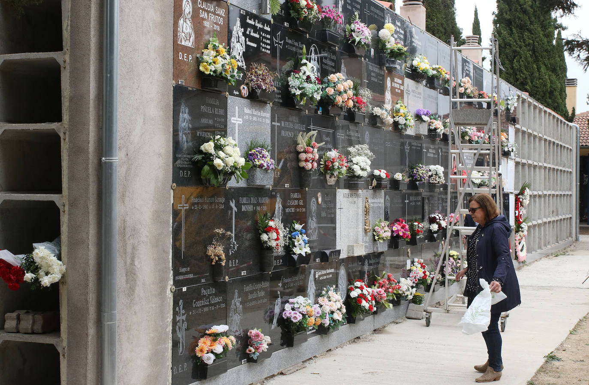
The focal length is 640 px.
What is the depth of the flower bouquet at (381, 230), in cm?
732.4
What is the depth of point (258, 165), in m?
5.05
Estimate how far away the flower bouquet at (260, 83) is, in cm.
509.4
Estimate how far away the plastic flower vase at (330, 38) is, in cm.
617.2
